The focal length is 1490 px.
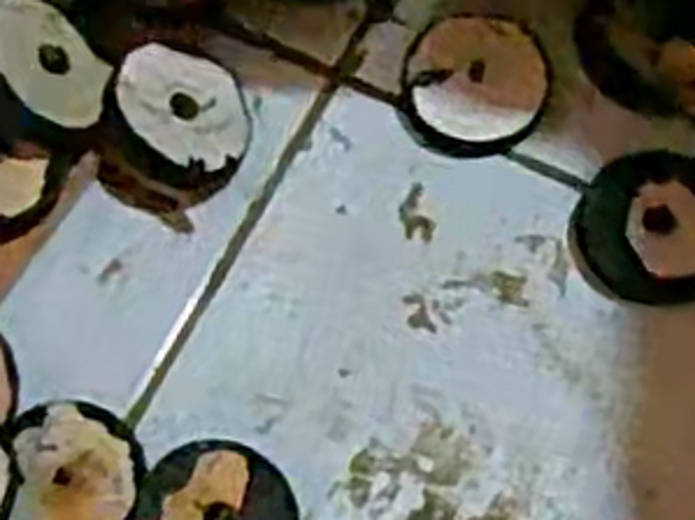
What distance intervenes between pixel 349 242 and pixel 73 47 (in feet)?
0.369

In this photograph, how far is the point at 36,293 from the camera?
0.501m

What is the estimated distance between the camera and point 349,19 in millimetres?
536

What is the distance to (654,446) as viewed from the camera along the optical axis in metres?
0.483

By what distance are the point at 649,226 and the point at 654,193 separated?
1.2 cm

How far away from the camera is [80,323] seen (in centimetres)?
50.0

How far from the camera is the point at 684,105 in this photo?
51.4 cm

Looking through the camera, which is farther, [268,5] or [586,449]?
[268,5]

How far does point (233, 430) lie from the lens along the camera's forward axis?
479 mm

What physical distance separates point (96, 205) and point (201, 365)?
7.1cm

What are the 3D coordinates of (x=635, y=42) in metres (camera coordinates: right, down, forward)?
(0.098, -0.074, 0.516)

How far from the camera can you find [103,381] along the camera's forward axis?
1.617 feet

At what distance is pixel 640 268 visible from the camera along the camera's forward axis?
19.65 inches

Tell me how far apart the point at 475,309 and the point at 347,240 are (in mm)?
50

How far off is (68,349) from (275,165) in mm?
96

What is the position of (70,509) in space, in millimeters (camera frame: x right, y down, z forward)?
(-87, 79, 462)

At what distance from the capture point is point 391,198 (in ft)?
1.683

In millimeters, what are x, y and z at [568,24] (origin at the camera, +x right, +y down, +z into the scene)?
(75, -80, 519)

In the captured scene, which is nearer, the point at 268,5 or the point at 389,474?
the point at 389,474

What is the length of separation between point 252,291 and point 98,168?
7.1cm
